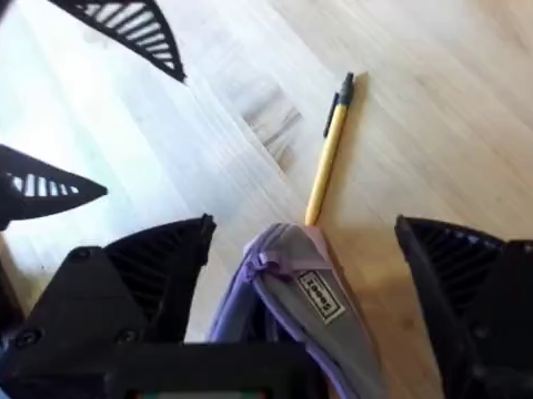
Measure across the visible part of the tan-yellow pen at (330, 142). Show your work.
Actual span: about 14.4 cm
Edge pixels: (307, 225), (350, 72)
Apparent span = sqrt((350 - 307)^2 + (225 - 72)^2) = 159 px
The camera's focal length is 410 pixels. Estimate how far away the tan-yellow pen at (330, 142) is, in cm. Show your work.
Depth = focal length * actual span / apparent span = 410 * 14.4 / 159 = 37.1 cm
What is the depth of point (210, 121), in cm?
39.8
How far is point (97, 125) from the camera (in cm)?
42.7
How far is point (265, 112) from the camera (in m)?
0.387
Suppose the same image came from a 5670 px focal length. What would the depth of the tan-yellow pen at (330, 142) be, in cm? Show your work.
Depth = focal length * actual span / apparent span = 5670 * 14.4 / 159 = 513.5 cm
